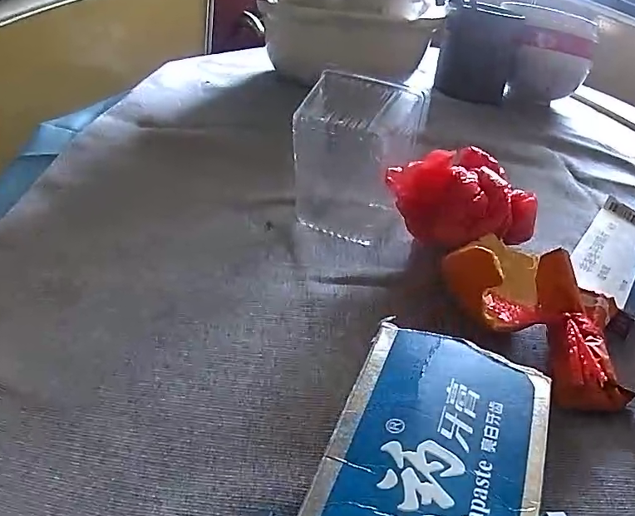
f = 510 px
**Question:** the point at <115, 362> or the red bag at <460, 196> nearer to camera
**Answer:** That would be the point at <115, 362>.

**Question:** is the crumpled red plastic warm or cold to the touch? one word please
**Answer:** unknown

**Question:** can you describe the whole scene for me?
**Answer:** a table covered with a greyish cloth has some packaging scattered on it, including a blue box with chinese writing, a crumpled red plastic bundle, an orange and red wrapper and a clear plastic container. some bowls and a dark container sit at the back, with bright light coming in from behind.

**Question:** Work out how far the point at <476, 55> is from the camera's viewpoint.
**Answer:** About 0.479 m from the camera.

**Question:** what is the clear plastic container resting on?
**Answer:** a grey tablecloth

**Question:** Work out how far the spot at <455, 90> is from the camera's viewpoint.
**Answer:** About 0.502 m from the camera.

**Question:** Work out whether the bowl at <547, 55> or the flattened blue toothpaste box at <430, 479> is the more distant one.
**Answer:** That would be the bowl.

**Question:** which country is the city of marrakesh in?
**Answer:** morocco

